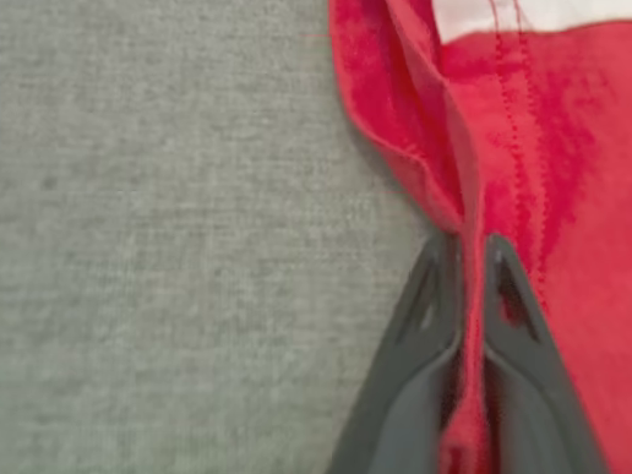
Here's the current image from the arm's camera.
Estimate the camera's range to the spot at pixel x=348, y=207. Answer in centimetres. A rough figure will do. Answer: I'd say 11 cm.
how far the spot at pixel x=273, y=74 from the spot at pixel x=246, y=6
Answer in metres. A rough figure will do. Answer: About 0.02 m, straight-line.
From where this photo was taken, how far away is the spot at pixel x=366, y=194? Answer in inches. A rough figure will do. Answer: Around 4 in.
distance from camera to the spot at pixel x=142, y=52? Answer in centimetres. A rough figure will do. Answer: Roughly 12 cm from the viewpoint.
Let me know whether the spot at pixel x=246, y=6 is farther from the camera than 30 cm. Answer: no
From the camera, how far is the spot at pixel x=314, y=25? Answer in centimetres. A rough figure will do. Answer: Looks like 13 cm.
